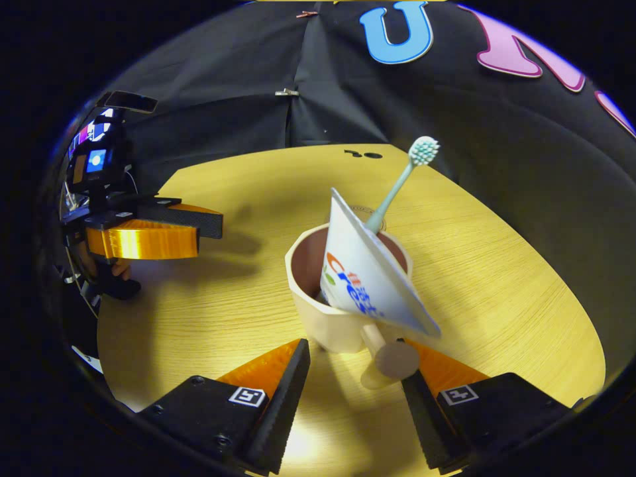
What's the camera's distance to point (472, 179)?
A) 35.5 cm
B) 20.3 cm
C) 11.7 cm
A
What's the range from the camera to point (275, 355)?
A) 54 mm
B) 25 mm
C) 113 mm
C
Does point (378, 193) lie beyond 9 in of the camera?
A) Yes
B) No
A
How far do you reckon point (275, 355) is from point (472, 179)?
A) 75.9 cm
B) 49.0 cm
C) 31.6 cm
B
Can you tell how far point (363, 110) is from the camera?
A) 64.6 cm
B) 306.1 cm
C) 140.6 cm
A
